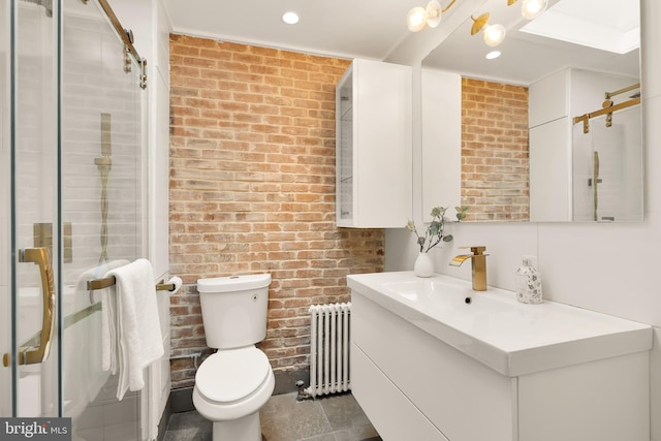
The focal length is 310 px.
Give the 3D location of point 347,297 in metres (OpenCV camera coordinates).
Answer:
(0.13, 0.59, 2.33)

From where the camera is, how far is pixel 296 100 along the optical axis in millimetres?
2211

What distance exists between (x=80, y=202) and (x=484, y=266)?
1635 millimetres

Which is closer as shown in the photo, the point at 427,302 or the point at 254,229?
the point at 427,302

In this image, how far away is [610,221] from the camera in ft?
3.14

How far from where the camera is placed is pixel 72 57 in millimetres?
990

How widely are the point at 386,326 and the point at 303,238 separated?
107 cm

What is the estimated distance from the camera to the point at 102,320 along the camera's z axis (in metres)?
1.10

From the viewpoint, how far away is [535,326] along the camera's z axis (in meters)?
0.88

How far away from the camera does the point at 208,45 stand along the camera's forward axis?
2.04 metres

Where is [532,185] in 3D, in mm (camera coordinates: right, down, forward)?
(809, -141, 1222)

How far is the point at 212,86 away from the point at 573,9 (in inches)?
75.6

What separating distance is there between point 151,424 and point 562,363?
72.7 inches

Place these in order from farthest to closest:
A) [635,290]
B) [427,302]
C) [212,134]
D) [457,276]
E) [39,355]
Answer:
[212,134], [457,276], [427,302], [635,290], [39,355]

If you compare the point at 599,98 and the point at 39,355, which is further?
the point at 599,98

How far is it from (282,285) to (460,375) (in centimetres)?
149

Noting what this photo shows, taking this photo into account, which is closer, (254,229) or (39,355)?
(39,355)

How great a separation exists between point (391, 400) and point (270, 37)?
7.36 ft

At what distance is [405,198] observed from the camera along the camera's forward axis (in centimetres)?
205

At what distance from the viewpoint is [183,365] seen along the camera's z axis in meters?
2.00

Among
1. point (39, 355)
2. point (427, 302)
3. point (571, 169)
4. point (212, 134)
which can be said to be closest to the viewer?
point (39, 355)

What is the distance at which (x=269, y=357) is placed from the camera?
2.14 metres

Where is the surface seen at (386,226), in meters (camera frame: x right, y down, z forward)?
(0.37, 0.04, 2.02)
